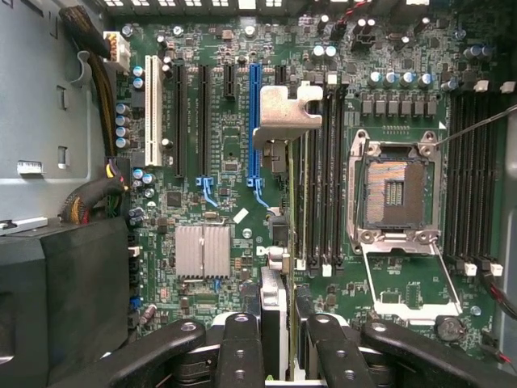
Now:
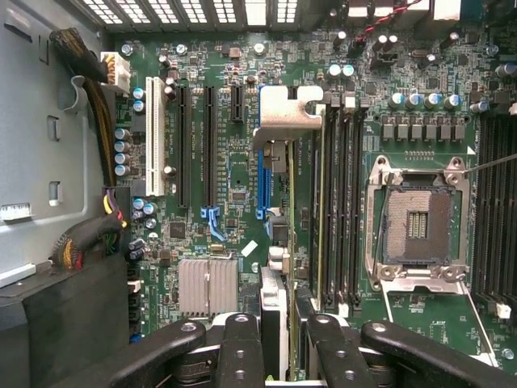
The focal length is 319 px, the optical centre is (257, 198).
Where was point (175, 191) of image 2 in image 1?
[172, 162]
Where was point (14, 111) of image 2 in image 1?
[29, 78]
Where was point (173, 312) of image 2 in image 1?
[170, 276]
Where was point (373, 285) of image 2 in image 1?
[355, 249]
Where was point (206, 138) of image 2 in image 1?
[201, 113]
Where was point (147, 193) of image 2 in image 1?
[146, 163]
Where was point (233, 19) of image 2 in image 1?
[226, 3]
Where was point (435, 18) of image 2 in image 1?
[408, 2]
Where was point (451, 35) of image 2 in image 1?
[424, 20]
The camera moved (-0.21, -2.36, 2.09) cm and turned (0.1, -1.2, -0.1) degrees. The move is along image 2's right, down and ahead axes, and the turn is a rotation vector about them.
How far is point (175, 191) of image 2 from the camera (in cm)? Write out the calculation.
Match in image 1: (172, 162)
Lens distortion: small
Without the rotation = (172, 162) rotated by (-0.1, 1.2, 0.1) degrees = (179, 163)
Shift in y = 163 − 191 = -28 px
Pixels from centre = 163 − 198 = -35 px
Depth = (focal length × move down − pixels from centre × move ahead) / shift = (319 × (-2.36) − (-35) × 2.09) / (-28) = (-752.84 − (-73.15)) / (-28) = -679.69 / (-28) = 24.3 cm
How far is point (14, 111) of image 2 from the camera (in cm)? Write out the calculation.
Match in image 1: (29, 78)
Lens distortion: small
Without the rotation = (29, 78) rotated by (-0.1, 1.2, 0.1) degrees = (39, 80)
Shift in y = 80 − 111 = -31 px
Pixels from centre = 80 − 198 = -118 px
Depth = (focal length × move down − pixels from centre × move ahead) / shift = (319 × (-2.36) − (-118) × 2.09) / (-31) = (-752.84 − (-246.62)) / (-31) = -506.22 / (-31) = 16.3 cm
